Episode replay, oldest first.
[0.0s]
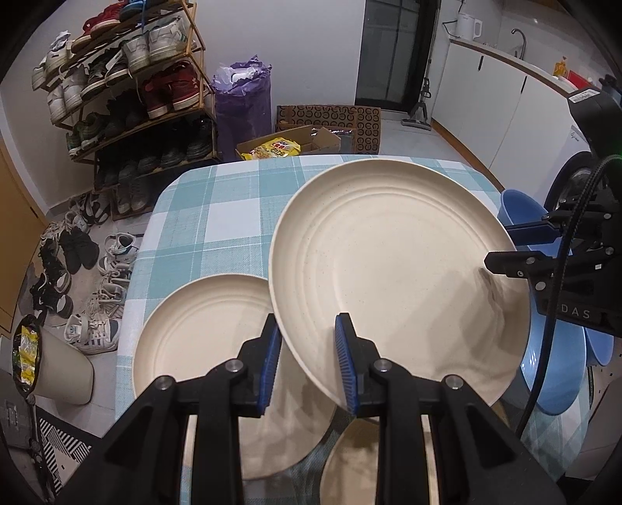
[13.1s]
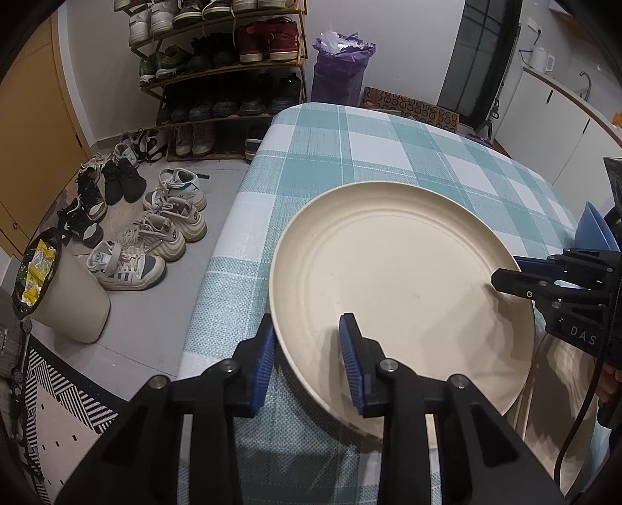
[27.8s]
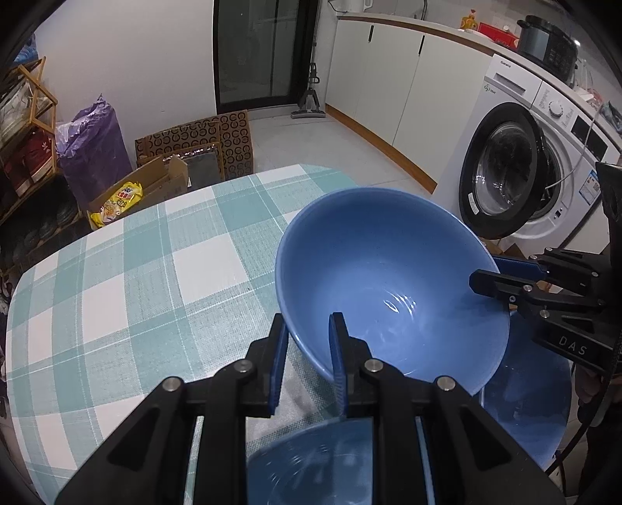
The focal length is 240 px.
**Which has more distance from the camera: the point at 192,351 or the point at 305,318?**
the point at 192,351

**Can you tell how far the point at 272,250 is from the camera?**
10.8 inches

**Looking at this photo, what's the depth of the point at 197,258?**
10.1 inches

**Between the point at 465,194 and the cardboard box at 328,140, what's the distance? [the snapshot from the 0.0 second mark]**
28.8 inches

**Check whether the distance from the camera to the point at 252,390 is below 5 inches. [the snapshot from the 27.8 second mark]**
yes

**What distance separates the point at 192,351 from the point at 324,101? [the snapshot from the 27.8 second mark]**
76.9 inches

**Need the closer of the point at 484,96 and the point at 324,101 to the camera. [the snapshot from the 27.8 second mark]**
the point at 484,96

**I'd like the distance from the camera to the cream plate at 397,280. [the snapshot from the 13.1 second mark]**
6.3 inches

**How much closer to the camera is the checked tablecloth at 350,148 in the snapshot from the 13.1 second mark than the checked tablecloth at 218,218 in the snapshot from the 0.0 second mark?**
1.8 inches

